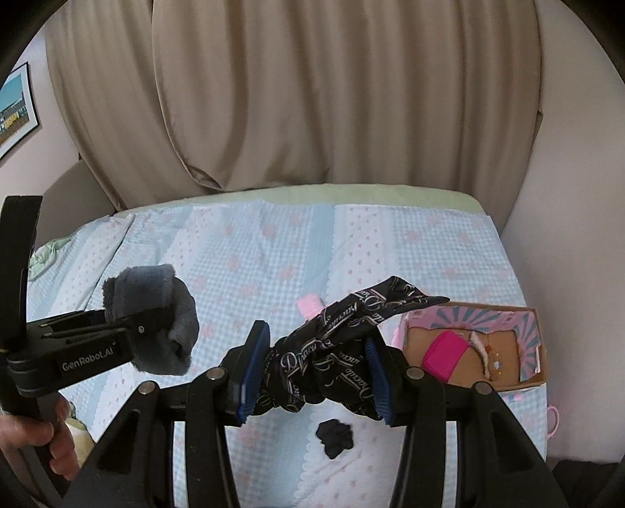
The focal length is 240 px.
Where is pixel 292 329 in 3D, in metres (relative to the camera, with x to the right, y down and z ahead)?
(-0.044, 0.137, 0.517)

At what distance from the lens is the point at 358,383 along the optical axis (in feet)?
0.30

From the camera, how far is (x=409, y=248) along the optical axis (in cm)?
61.4

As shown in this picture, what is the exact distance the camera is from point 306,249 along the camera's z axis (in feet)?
2.18

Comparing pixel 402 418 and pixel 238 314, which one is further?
pixel 238 314

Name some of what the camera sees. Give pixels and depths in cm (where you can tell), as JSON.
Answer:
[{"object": "open pink cardboard box", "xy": [527, 324]}, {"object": "wall", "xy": [566, 235]}, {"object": "small black scrunchie", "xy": [334, 432], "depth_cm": 35.1}, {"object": "black printed cloth", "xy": [344, 340]}]

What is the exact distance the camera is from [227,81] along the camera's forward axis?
569 millimetres

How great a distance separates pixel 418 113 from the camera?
64.4 cm

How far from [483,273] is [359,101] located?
2.145 ft

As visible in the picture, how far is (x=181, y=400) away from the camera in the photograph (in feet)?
0.21

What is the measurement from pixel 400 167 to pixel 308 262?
0.52 m

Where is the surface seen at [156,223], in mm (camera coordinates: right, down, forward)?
(-688, -192, 890)

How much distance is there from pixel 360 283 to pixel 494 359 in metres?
0.36

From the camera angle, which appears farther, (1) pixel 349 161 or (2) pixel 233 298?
(1) pixel 349 161

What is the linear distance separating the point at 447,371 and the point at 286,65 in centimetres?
91.0

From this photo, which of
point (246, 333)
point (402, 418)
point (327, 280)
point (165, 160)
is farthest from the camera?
point (165, 160)

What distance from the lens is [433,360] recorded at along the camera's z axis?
0.38m

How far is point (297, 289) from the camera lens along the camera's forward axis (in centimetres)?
58.3
